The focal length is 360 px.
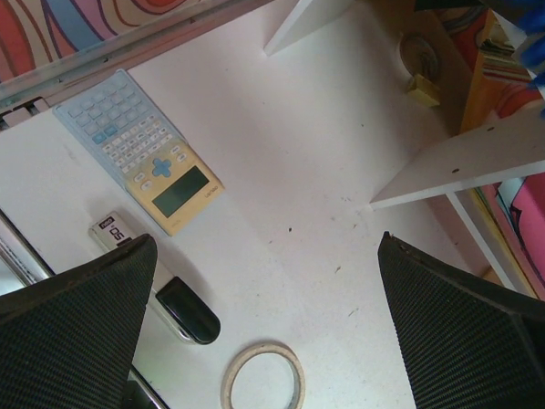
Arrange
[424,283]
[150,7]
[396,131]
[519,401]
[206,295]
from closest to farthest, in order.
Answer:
[519,401]
[424,283]
[206,295]
[150,7]
[396,131]

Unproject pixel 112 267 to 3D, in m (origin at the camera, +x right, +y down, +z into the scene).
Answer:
(-0.048, 0.019, 0.108)

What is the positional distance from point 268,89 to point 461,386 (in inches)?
16.22

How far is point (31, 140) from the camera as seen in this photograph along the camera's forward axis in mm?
326

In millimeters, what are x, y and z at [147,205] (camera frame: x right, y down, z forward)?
(-122, 1, 347)

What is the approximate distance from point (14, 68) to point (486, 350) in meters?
0.45

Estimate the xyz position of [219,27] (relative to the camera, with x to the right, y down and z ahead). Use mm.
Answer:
(-65, -216, 432)

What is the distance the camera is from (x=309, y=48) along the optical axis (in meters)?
0.49

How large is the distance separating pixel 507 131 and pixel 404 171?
0.470 ft

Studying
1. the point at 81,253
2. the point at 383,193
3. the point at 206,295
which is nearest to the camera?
the point at 81,253

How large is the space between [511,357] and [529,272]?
0.42 metres

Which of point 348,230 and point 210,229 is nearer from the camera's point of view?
point 210,229

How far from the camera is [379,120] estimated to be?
1.716ft

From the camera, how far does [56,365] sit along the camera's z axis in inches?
3.17

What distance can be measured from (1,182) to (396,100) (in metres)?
0.51

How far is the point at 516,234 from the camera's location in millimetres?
397

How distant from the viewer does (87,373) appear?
0.09 metres

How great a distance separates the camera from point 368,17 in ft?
1.80

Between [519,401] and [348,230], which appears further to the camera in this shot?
[348,230]

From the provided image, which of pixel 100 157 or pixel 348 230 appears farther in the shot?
pixel 348 230

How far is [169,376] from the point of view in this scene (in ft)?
1.13

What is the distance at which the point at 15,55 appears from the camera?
342 millimetres

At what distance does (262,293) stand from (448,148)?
309 mm
